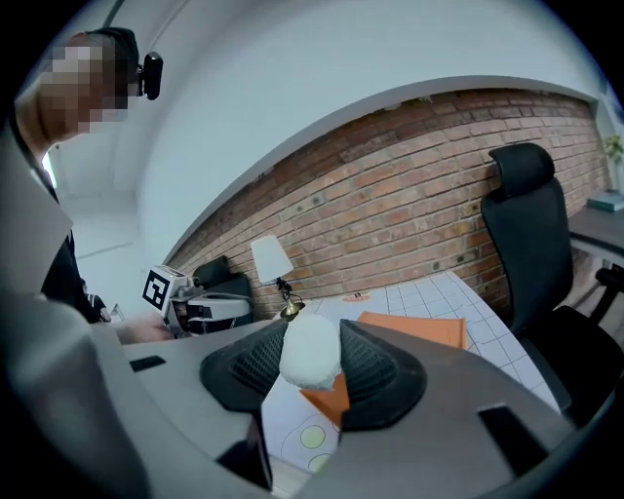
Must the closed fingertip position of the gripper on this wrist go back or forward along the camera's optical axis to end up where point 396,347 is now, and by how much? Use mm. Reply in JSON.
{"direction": "back", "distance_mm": 48}

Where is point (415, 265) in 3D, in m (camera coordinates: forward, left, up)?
(0.524, -0.416, -0.067)

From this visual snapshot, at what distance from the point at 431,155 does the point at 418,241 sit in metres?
0.335

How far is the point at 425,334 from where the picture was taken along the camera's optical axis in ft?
0.734

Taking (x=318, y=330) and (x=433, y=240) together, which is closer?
(x=318, y=330)

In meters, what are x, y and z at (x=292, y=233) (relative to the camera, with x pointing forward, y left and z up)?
(0.705, 0.102, 0.076)

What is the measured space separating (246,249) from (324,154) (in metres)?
0.675

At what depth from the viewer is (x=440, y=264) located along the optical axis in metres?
0.482

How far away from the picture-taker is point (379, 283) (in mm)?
598

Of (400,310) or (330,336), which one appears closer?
(330,336)

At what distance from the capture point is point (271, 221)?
0.736 m

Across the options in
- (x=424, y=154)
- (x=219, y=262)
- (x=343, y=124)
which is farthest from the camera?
(x=219, y=262)

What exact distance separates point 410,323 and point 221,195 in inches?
36.00

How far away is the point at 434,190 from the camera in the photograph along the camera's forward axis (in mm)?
435

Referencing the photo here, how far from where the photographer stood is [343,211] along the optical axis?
590mm

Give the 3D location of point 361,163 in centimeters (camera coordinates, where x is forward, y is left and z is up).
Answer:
(51.5, -18.9, 33.7)

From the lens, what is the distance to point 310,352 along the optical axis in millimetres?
93

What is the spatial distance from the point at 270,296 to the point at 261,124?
900 millimetres

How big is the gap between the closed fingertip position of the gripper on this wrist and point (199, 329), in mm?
254

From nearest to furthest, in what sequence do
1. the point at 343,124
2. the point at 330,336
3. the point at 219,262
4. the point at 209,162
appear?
the point at 330,336
the point at 343,124
the point at 209,162
the point at 219,262

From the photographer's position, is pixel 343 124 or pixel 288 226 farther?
pixel 288 226

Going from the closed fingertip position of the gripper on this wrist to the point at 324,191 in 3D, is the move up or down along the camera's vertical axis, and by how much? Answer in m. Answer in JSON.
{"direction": "up", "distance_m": 0.298}

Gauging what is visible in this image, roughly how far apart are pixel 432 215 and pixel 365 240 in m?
0.281

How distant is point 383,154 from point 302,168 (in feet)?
1.123

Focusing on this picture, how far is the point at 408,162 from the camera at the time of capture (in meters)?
0.448

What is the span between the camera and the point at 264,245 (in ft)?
1.946

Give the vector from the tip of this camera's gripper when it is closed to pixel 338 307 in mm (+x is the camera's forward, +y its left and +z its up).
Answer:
(485, -116, -195)
